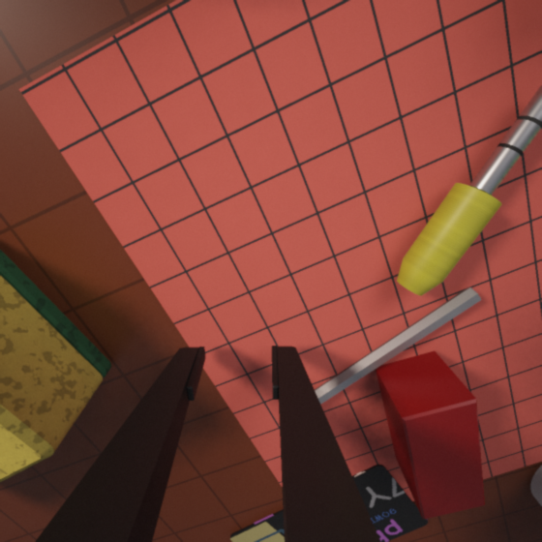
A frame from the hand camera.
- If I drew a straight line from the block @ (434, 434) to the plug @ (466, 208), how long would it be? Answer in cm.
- Straight-line distance, the block @ (434, 434) to the plug @ (466, 208): 7.0 centimetres.
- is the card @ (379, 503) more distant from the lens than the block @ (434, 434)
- yes
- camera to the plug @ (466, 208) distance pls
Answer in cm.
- The plug @ (466, 208) sits 8.4 centimetres from the camera.
